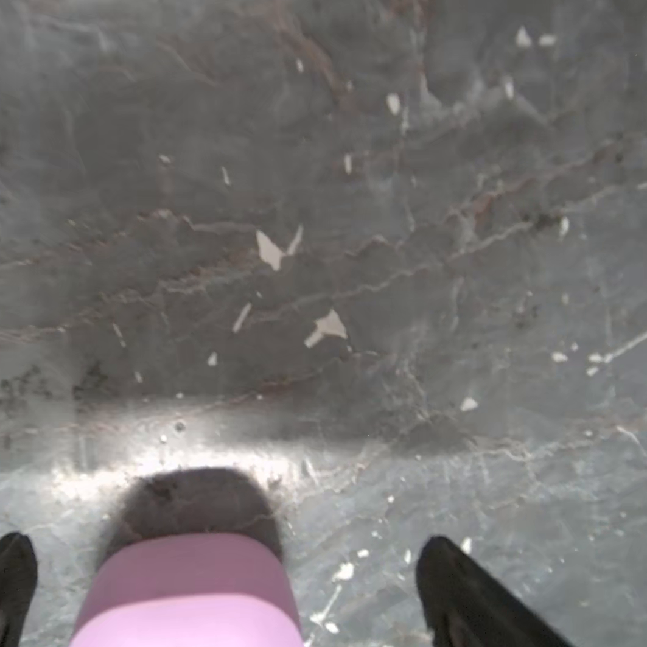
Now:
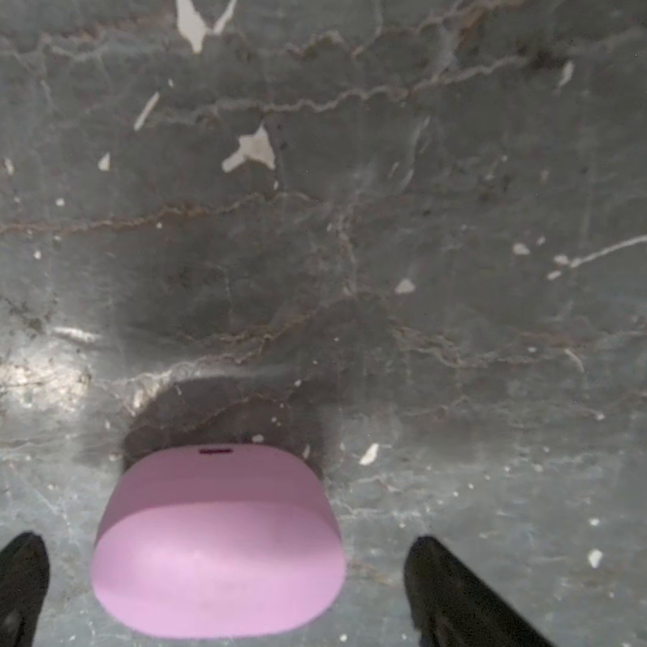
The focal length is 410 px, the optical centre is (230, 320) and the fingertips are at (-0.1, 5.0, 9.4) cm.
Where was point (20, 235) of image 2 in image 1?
[149, 426]
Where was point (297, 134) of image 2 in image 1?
[361, 310]
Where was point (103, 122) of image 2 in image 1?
[209, 331]
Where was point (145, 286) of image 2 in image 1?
[253, 446]
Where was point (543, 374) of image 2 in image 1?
[604, 451]
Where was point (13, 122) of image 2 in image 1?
[140, 344]
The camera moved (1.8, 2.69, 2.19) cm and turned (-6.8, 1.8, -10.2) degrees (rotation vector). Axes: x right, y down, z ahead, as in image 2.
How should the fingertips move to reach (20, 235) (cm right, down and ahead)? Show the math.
Same point in image 1: (149, 426)
Lens distortion: small, but non-square pixels can throw off triangulation
Depth ~ 9.1 cm
Right of the camera = (x - centre x) * depth / focal length = (20 - 230) * 9.1 / 410 = -4.7 cm
Down from the camera = (y - centre y) * depth / focal length = (235 - 320) * 9.1 / 410 = -1.9 cm
From the fingertips = (right, down, depth) - fingertips = (-4.7, -1.9, 9.1) - (-0.1, 5.0, 9.4) = (-4.6, -6.9, -0.3) cm
Between the fingers? no
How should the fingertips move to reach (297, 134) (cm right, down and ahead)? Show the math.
Same point in image 1: (361, 310)
Lens distortion: small
Without the rotation = (361, 310) rotated by (6.8, -1.8, 10.2) degrees = (352, 284)
Disparity in y = 284 - 134 = 150 px
Pixels from centre = 284 - 320 = -36 px
Depth = (focal length * move down - pixels from centre * move ahead) / disparity = (410 * 2.69 - (-36) * 2.19) / 150 = (1102.9 - (-78.84)) / 150 = 1181.74 / 150 = 7.9 cm
Right of the camera ~ 1.3 cm
Down from the camera ~ -3.4 cm
From the fingertips = (right, down, depth) - fingertips = (1.3, -3.4, 7.9) - (-0.1, 5.0, 9.4) = (1.4, -8.4, -1.5) cm
Between the fingers? no
